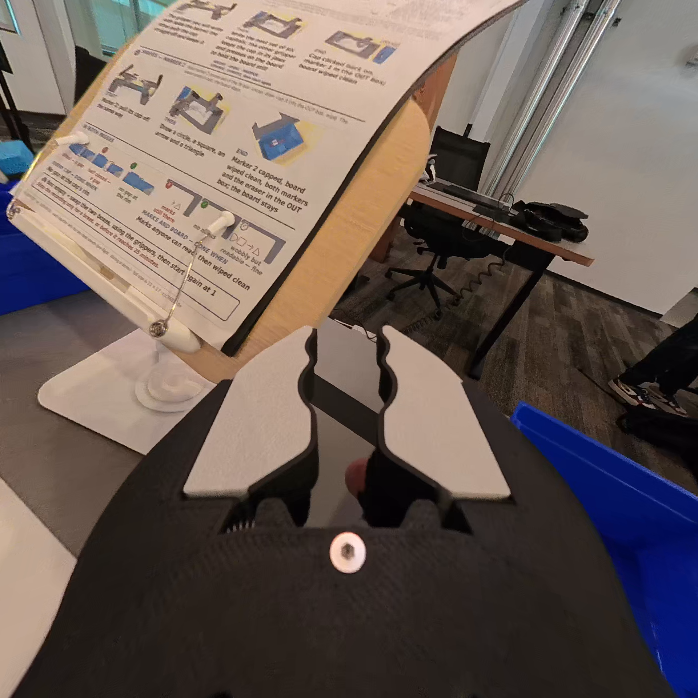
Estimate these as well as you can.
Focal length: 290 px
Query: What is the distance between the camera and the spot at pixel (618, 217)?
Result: 323.4 cm
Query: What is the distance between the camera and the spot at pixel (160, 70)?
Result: 26.3 cm
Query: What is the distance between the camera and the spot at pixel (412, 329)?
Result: 198.8 cm
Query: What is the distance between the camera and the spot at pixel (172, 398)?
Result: 33.5 cm
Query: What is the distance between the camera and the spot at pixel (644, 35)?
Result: 261.4 cm
